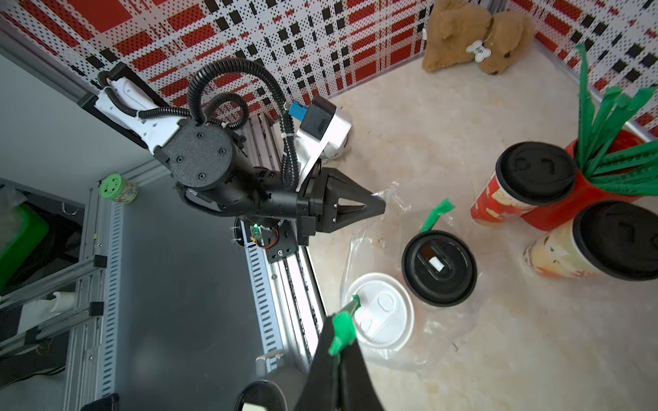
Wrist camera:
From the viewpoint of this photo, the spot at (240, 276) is 521mm away.
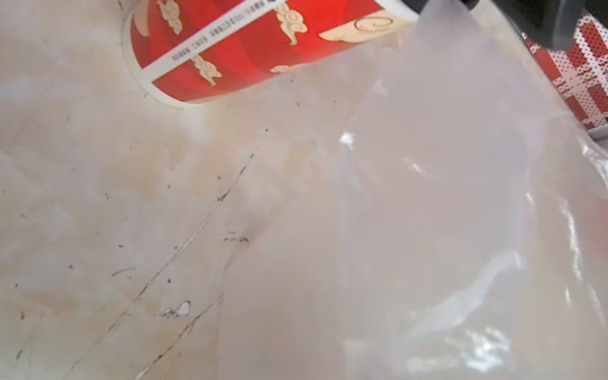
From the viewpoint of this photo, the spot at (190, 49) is 248mm away.
